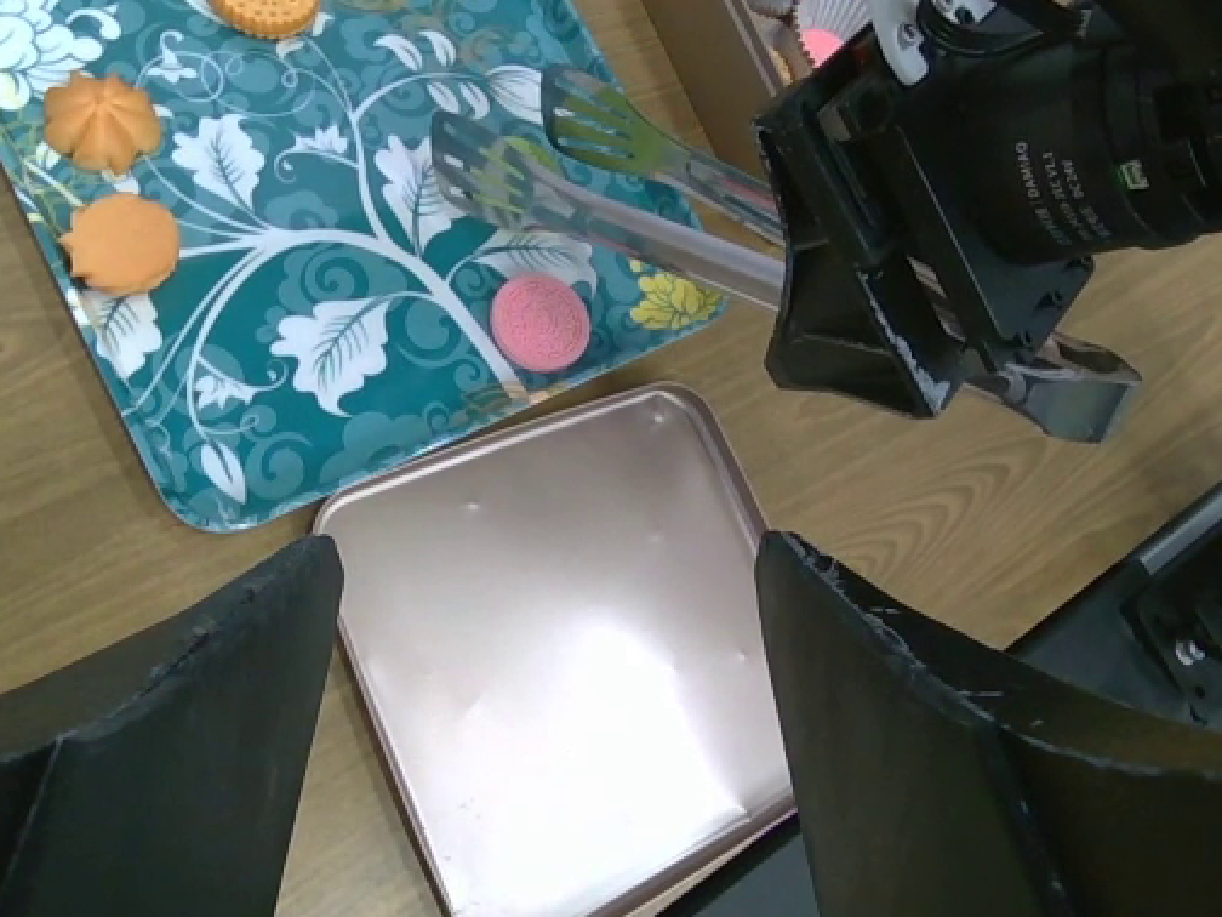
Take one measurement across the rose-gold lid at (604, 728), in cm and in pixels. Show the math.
True span: about 18.8 cm
Edges: (500, 434), (662, 891)
Span in pixels = sqrt((662 - 500)^2 + (891 - 434)^2) = 485 px
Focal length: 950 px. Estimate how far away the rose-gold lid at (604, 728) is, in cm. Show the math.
Distance from the camera = focal length * true span / span in pixels = 950 * 18.8 / 485 = 36.8 cm
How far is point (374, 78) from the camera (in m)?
0.41
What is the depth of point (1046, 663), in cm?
45.4
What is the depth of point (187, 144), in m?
0.38
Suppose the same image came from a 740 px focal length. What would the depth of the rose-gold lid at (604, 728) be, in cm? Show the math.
Distance from the camera = focal length * true span / span in pixels = 740 * 18.8 / 485 = 28.7 cm
